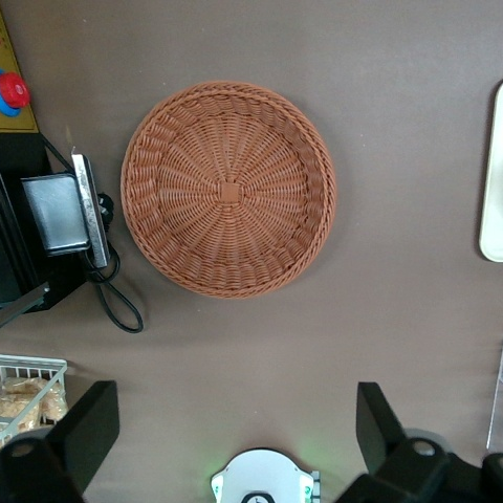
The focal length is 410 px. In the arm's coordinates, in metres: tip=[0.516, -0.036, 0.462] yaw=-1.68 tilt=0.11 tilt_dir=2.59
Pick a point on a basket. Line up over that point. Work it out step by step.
Basket: pixel (230, 183)
Where the gripper would land: (275, 212)
Gap right in the image ≈ -0.064 m
Gap up in the image ≈ 0.042 m
Image right, in the arm's axes = (cos(yaw), sin(yaw)) = (cos(-1.68), sin(-1.68)) = (-0.109, -0.994)
Image up, in the arm's axes = (-sin(yaw), cos(yaw)) = (0.994, -0.109)
Move = gap right × image right + gap up × image up = -0.064 × (-0.109, -0.994) + 0.042 × (0.994, -0.109) = (0.049, 0.059) m
Target = tip + move = (0.516, -0.036) + (0.049, 0.059) = (0.565, 0.023) m
Distance to move = √(0.049² + 0.059²) = 0.077 m
Lined up to begin with (within 0.02 m)? 0.077 ≥ 0.02, so no
